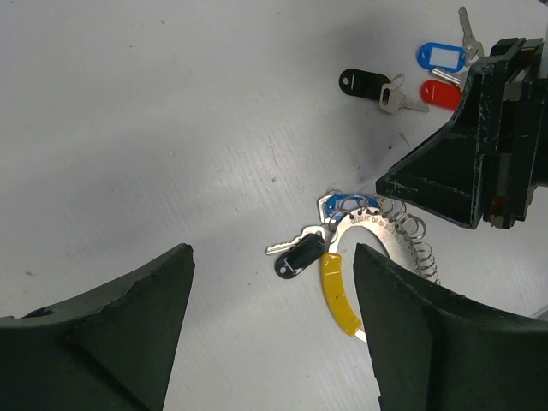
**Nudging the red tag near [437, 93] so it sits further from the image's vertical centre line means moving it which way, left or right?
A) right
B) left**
A)

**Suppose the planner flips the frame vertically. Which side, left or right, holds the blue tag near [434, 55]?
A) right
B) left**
A)

